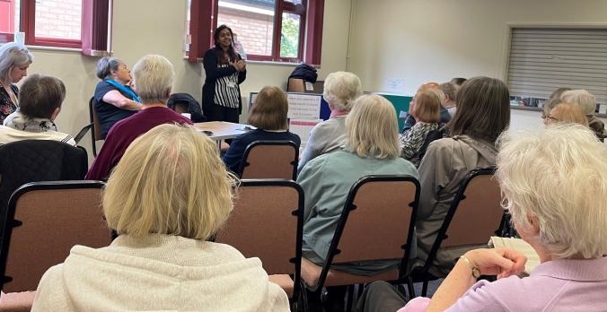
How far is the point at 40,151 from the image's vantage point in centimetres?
242

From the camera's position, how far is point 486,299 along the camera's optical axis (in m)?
1.21

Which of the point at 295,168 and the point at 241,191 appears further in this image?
the point at 295,168

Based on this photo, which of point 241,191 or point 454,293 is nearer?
point 454,293

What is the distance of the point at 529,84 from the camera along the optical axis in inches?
335

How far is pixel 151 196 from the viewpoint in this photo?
120cm

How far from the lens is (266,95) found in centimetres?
359

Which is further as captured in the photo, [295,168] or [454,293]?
[295,168]

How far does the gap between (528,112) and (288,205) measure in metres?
7.03

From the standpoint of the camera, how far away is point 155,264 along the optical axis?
1113 millimetres

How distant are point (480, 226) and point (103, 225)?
1.70 m

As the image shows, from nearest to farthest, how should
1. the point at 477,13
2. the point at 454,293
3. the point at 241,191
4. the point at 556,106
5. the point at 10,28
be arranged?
the point at 454,293 < the point at 241,191 < the point at 556,106 < the point at 10,28 < the point at 477,13

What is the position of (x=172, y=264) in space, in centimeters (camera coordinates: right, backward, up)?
(-24, -113, -20)

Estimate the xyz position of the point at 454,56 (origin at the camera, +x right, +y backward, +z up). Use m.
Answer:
(2.25, -9.05, 1.49)

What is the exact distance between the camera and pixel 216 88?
6.81 m

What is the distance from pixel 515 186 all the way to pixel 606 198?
7.0 inches

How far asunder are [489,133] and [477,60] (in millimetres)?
6246

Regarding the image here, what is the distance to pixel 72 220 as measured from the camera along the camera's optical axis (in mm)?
1957

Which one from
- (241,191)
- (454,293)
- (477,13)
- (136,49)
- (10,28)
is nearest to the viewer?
(454,293)

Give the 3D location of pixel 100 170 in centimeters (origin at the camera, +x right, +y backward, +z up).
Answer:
(-93, -275, -7)

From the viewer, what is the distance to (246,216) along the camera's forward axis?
2185mm

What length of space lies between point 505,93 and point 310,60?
6.36 metres

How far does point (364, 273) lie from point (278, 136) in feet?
4.10
